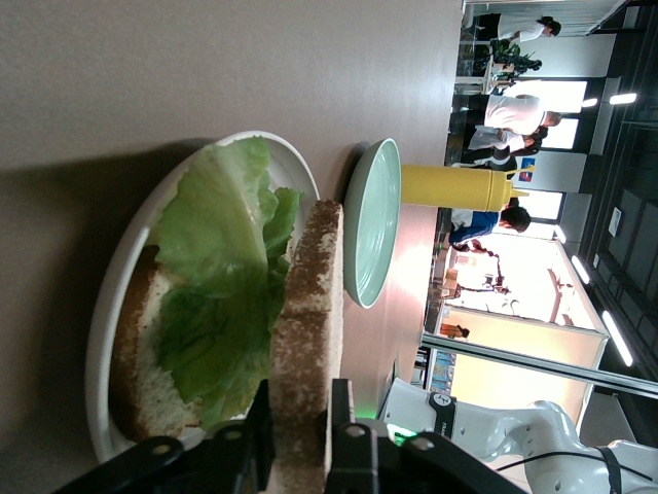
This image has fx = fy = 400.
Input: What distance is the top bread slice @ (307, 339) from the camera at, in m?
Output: About 0.125m from the camera.
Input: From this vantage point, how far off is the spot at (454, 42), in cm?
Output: 117.3cm, roughly.
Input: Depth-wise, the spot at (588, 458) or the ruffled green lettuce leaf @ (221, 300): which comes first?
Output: That's the ruffled green lettuce leaf @ (221, 300).
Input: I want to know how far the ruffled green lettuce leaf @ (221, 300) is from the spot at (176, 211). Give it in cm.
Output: It comes to 5.1cm.
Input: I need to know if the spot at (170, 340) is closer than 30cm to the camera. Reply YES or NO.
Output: YES
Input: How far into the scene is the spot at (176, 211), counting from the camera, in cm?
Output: The camera is 14.4cm from the spot at (176, 211).
